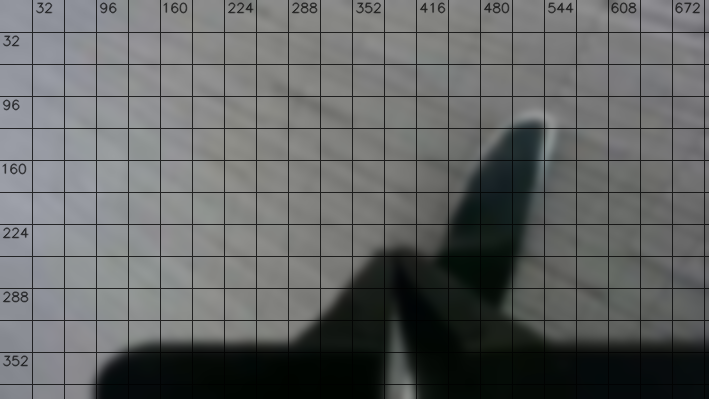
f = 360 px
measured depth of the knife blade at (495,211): 10 centimetres.
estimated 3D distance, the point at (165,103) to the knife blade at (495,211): 12 centimetres.
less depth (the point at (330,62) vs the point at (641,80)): The point at (641,80).
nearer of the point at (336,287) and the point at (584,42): The point at (584,42).
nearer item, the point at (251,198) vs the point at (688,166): The point at (688,166).
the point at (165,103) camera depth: 14 centimetres.
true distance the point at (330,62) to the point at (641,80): 8 centimetres.
